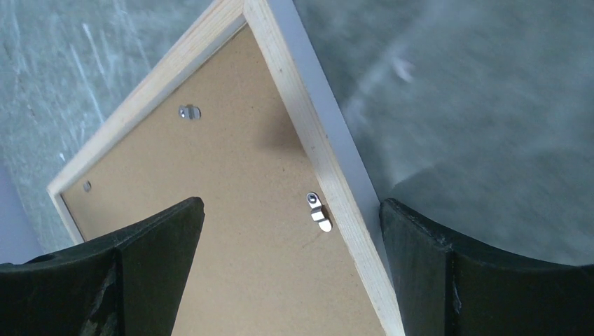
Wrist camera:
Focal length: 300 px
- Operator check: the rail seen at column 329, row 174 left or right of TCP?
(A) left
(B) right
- B
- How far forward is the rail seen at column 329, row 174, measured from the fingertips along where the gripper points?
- 0.4 in
